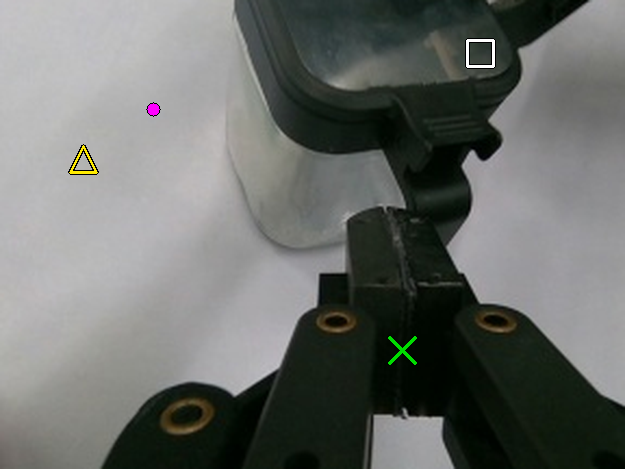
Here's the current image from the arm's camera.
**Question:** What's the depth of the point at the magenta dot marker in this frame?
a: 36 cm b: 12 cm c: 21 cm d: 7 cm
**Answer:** c

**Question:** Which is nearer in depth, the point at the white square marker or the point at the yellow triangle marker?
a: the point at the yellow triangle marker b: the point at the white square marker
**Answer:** b

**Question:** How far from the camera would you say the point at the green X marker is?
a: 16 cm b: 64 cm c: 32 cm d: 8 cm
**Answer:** d

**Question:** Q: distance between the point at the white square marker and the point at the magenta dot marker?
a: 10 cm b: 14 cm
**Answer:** b

